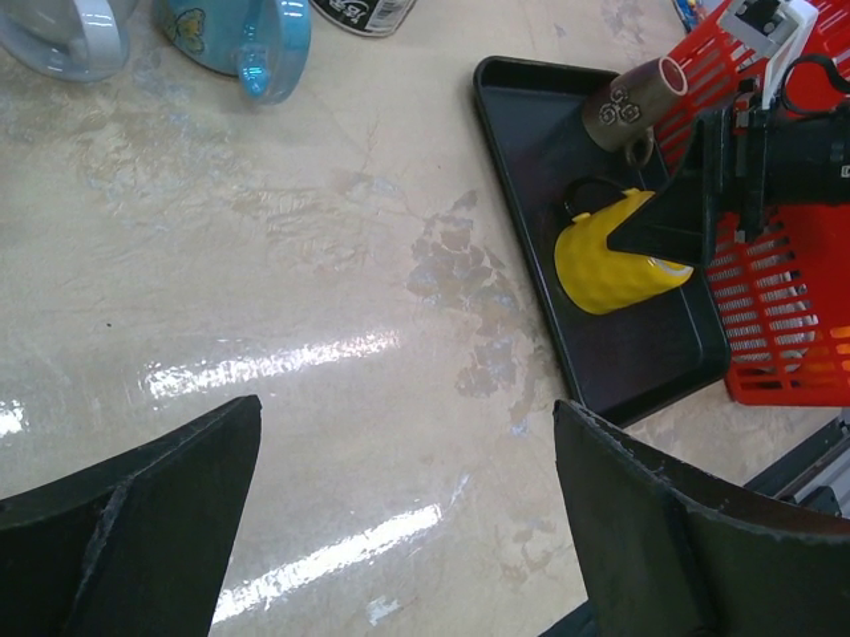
<question>Holding the gripper still, which way must the pale blue mug near (255, 40) be shifted, left or right as the camera sees it, to end up at the gripper?</question>
<answer>right</answer>
<question>Would the pale blue mug near (255, 40) survive a crop that discards everything to the right of the gripper?</question>
<answer>yes</answer>
<question>Would tapping the black tray near (632, 358) from the right move it closer to the middle of the image?</question>
<answer>yes</answer>
